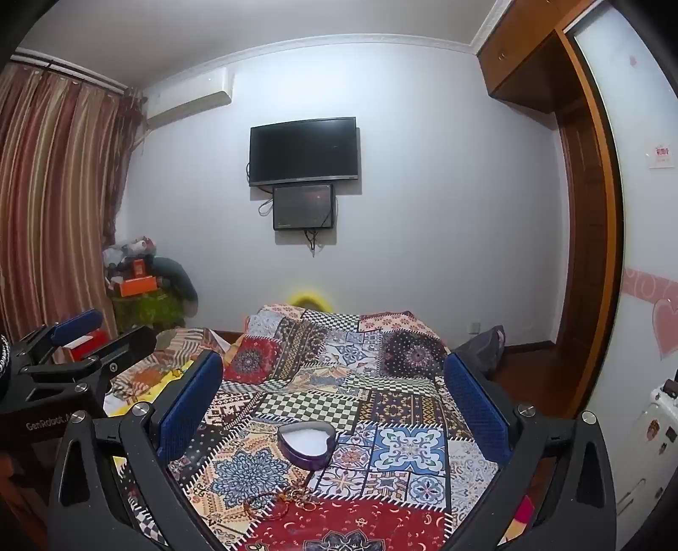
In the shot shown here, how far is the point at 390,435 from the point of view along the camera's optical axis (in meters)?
0.421

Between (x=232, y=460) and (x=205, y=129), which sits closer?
(x=232, y=460)

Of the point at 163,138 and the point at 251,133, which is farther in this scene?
the point at 163,138

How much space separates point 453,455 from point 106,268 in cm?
224.5

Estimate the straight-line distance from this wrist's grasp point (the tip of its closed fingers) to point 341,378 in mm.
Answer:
630

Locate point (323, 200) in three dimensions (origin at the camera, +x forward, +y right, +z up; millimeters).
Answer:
(1590, -43, 498)

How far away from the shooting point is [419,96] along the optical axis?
1.443 meters

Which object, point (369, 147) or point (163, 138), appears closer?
point (369, 147)

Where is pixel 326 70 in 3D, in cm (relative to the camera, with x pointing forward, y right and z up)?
(147.4, -3.1, 154.5)

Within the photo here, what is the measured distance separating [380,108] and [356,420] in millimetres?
1811

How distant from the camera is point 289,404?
51.1 centimetres

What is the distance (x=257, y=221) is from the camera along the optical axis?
173.3 centimetres

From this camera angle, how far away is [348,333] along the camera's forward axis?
40.79 inches

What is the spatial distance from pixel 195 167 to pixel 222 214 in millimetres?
482

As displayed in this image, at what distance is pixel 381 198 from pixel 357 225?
238 millimetres

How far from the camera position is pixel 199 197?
174.3 cm

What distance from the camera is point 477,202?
1.541 meters

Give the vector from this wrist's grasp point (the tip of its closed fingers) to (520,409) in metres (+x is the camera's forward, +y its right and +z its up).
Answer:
(-0.065, 0.065, -0.008)

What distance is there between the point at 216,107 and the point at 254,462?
223.8 cm

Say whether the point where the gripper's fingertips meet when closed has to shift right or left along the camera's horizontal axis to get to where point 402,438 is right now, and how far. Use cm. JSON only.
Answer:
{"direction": "right", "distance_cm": 13.4}

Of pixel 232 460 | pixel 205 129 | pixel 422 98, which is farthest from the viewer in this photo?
pixel 205 129

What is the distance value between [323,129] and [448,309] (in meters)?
1.486

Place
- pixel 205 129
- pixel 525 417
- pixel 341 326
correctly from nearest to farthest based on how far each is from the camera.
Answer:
pixel 525 417
pixel 341 326
pixel 205 129

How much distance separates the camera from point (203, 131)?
65.00 inches

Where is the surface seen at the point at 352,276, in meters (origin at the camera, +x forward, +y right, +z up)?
(1.737, 0.146, 0.022)

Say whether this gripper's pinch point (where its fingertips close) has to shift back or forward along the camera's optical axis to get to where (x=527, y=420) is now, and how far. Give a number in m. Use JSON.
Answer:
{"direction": "back", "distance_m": 0.072}

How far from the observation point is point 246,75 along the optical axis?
60.18 inches
